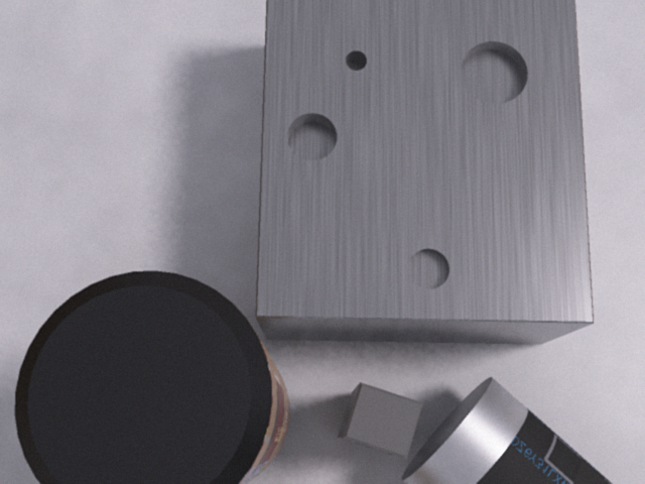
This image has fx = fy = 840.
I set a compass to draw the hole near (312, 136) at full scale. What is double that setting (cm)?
1.6 cm
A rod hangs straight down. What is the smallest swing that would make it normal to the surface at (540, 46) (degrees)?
0 degrees
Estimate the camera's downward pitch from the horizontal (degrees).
77 degrees
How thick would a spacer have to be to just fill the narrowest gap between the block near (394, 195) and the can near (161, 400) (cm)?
0.5 cm
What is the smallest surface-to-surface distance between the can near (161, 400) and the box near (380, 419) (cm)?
1.8 cm
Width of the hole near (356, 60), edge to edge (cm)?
0.7 cm
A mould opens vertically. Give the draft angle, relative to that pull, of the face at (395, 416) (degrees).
90 degrees
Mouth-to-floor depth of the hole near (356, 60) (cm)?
0.7 cm
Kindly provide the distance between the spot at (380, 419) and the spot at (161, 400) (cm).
8.7 cm
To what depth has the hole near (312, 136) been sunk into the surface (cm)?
0.7 cm
